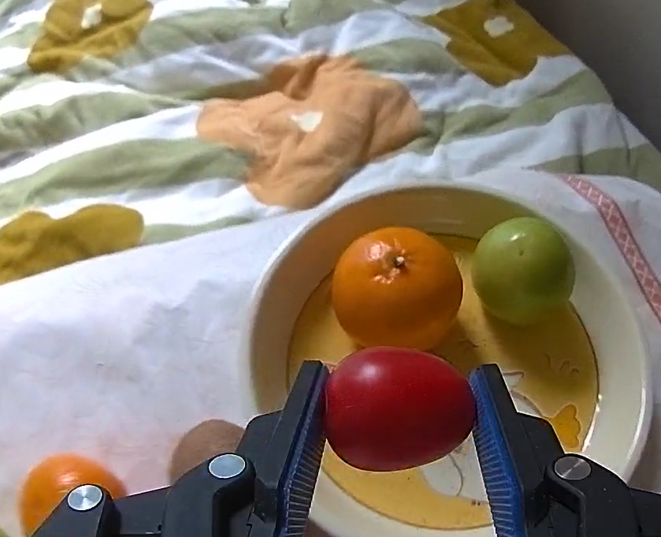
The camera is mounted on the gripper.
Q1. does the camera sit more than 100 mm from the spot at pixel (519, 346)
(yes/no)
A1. Yes.

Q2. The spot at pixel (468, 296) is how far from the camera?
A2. The camera is 255 mm from the spot at pixel (468, 296).

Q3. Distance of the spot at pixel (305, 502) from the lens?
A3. That's 85 mm.

